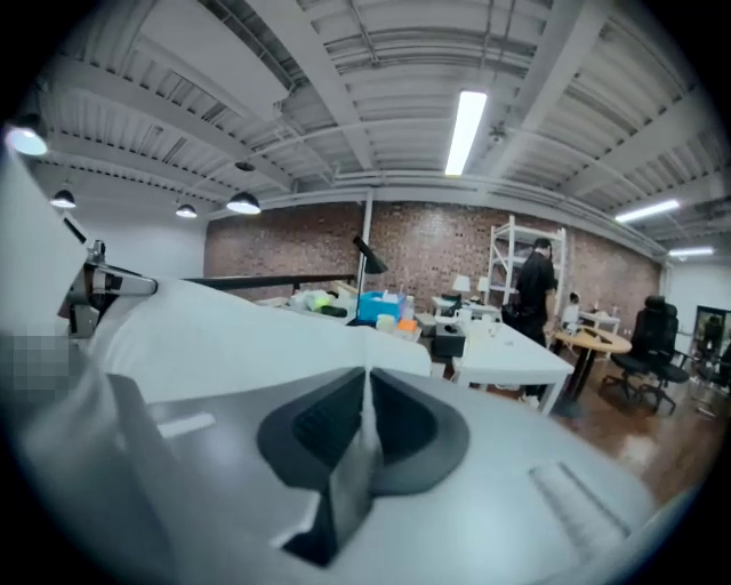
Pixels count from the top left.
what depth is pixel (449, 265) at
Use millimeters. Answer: 2658
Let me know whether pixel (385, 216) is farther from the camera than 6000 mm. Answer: No
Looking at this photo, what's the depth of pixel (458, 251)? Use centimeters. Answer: 260.8
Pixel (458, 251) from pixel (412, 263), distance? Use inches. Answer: 30.8
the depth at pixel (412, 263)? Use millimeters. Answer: 2815
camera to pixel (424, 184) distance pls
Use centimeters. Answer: 266.4
